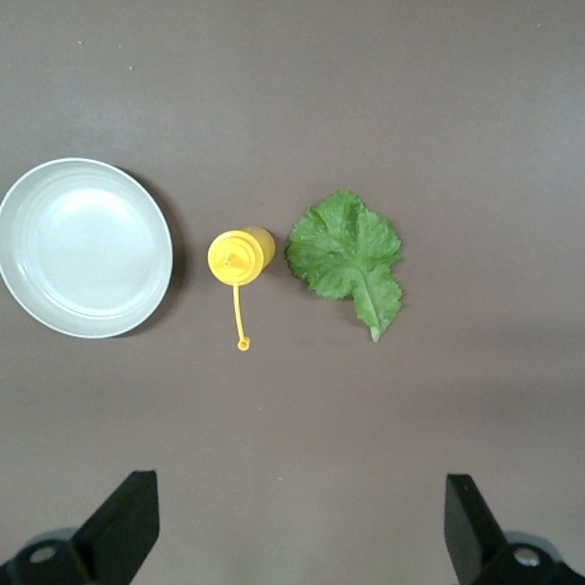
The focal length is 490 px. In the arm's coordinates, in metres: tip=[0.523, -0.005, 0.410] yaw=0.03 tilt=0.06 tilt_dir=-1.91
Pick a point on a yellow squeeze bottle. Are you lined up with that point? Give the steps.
Yellow squeeze bottle: at (240, 254)
Spot straight below the gripper: (332, 300)
Offset right in the picture ≈ -0.072 m
Offset up in the picture ≈ 0.060 m
Picture right, in the arm's axes = (cos(yaw), sin(yaw)) = (cos(0.03), sin(0.03)) = (1.000, 0.030)
Picture up, in the arm's axes = (-sin(yaw), cos(yaw)) = (-0.030, 1.000)
Move = offset right × picture right + offset up × picture up = -0.072 × (1.000, 0.030) + 0.060 × (-0.030, 1.000) = (-0.074, 0.058) m
New position = tip + move = (0.523, -0.005) + (-0.074, 0.058) = (0.449, 0.053) m
Length of the move = √((-0.074)² + 0.058²) = 0.094 m
Lined up (within 0.02 m)? 0.094 ≥ 0.02, so no
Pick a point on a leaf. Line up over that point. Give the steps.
Leaf: at (344, 246)
Spot straight below the gripper: (332, 300)
Offset right in the picture ≈ 0.015 m
Offset up in the picture ≈ 0.059 m
Picture right, in the arm's axes = (cos(yaw), sin(yaw)) = (cos(0.03), sin(0.03)) = (1.000, 0.030)
Picture up, in the arm's axes = (-sin(yaw), cos(yaw)) = (-0.030, 1.000)
Move = offset right × picture right + offset up × picture up = 0.015 × (1.000, 0.030) + 0.059 × (-0.030, 1.000) = (0.013, 0.059) m
New position = tip + move = (0.523, -0.005) + (0.013, 0.059) = (0.536, 0.054) m
Length of the move = √(0.013² + 0.059²) = 0.060 m
Lined up before moving (within 0.02 m)? 0.060 ≥ 0.02, so no
